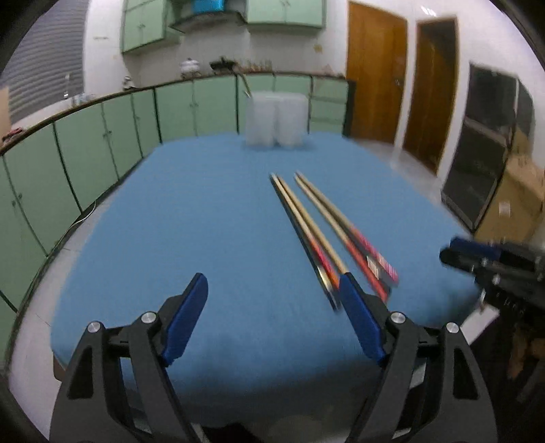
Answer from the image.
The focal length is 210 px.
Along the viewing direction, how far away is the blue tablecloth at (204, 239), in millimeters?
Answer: 225 mm
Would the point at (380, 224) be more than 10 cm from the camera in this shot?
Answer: yes
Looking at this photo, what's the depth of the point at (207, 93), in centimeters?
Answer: 175.9 cm
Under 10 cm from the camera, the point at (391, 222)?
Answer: no
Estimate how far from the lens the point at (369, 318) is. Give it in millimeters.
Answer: 74 mm
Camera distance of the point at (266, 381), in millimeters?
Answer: 115 mm
